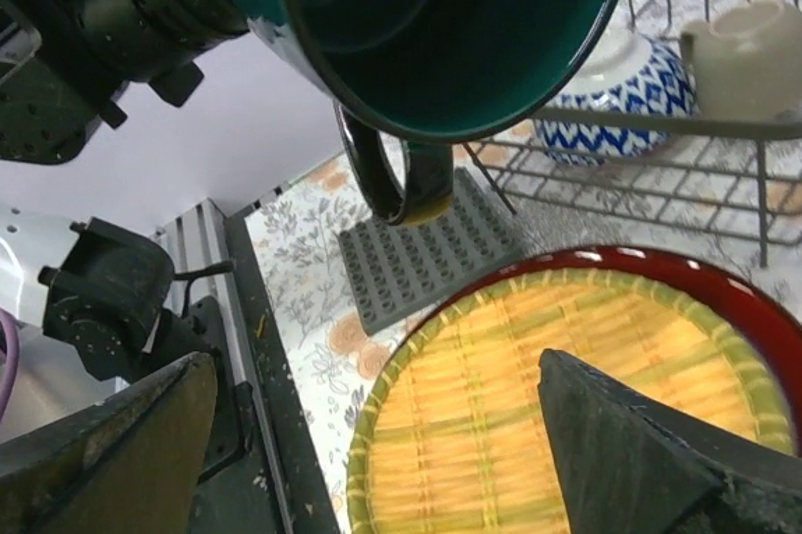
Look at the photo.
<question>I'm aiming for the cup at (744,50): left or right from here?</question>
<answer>right</answer>
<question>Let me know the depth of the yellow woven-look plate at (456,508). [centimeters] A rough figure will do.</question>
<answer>26</answer>
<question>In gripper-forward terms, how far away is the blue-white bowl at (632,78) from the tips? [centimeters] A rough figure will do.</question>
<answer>28</answer>
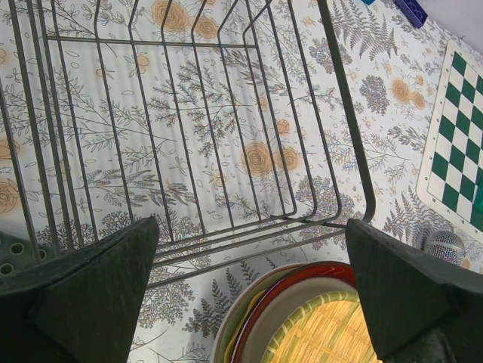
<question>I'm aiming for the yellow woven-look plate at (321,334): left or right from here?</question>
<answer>right</answer>
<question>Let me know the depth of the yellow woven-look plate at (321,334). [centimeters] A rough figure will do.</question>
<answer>29</answer>
